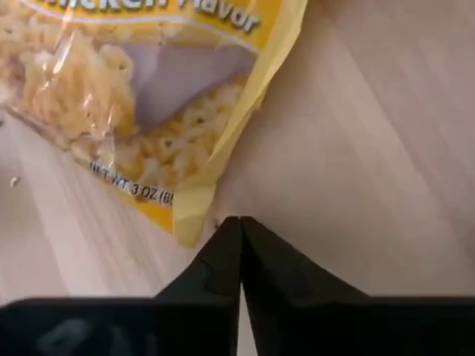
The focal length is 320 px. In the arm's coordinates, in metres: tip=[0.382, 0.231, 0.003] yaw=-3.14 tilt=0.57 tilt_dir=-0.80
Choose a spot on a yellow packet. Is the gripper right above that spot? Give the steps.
Yellow packet: pixel (133, 77)
Going straight down, the gripper lands at: (245, 232)
Offset right in the picture ~ -0.020 m
Offset up in the picture ~ 0.045 m
Picture right, in the arm's axes = (cos(yaw), sin(yaw)) = (cos(-3.14), sin(-3.14)) = (-1.000, -0.002)
Picture up, in the arm's axes = (-sin(yaw), cos(yaw)) = (0.002, -1.000)
Move = offset right * picture right + offset up * picture up = -0.020 * (-1.000, -0.002) + 0.045 * (0.002, -1.000) = (0.020, -0.045) m
Target = tip + move = (0.382, 0.231) + (0.020, -0.045) = (0.402, 0.186) m
Distance to move = sqrt(0.020**2 + (-0.045)**2) = 0.049 m
Lined up (within 0.02 m)? 0.049 >= 0.02, so no
